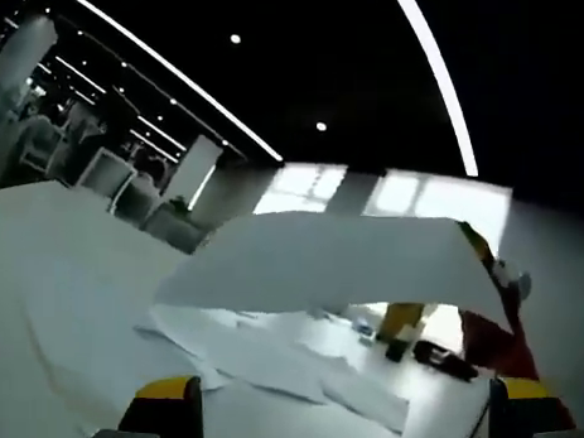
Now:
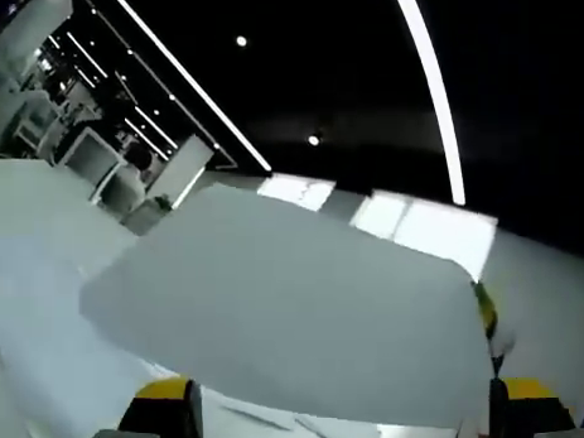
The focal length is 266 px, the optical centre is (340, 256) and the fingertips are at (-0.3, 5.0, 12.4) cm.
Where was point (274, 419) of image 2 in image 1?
[305, 394]
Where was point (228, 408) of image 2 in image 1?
[261, 386]
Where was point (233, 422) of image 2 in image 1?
[265, 400]
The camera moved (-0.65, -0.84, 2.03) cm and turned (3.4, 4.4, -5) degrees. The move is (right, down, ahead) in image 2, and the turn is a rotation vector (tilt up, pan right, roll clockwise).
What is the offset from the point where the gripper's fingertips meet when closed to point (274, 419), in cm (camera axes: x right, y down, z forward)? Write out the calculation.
Match in image 1: (305, 394)
Lens distortion: too large to triangulate
Depth ≈ 30.8 cm
Right of the camera ≈ -9.2 cm
Down from the camera ≈ 22.4 cm
Offset = (right, down, depth) - fingertips = (-9.2, 22.4, 30.8) - (-0.3, 5.0, 12.4) = (-8.9, 17.4, 18.4) cm
Between the fingers? no
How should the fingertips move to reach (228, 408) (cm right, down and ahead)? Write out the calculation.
Match in image 1: (261, 386)
Lens distortion: too large to triangulate
Depth ≈ 26.4 cm
Right of the camera ≈ -13.6 cm
Down from the camera ≈ 18.4 cm
Offset = (right, down, depth) - fingertips = (-13.6, 18.4, 26.4) - (-0.3, 5.0, 12.4) = (-13.3, 13.4, 14.0) cm
Between the fingers? no
